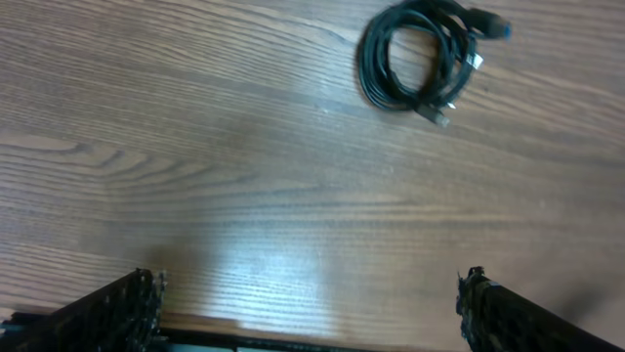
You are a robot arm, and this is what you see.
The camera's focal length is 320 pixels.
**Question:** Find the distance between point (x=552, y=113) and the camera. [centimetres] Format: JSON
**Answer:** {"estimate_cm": 35.7}

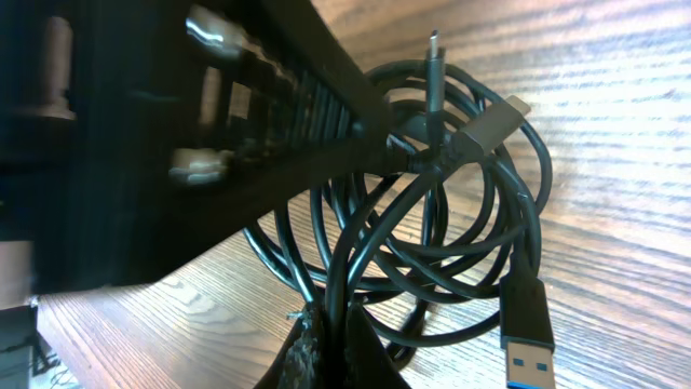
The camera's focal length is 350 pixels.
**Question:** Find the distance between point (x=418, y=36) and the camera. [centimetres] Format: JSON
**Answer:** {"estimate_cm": 23.2}

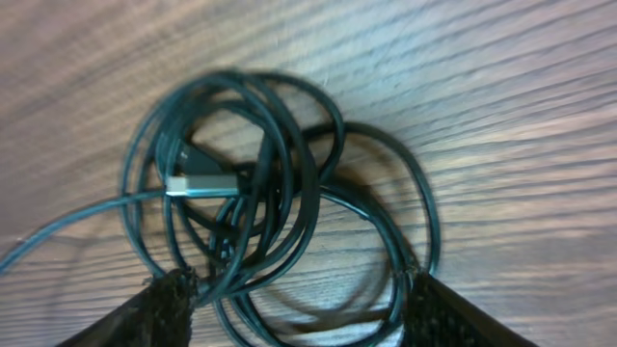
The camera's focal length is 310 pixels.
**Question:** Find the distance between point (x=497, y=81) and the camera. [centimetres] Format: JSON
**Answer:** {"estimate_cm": 13.9}

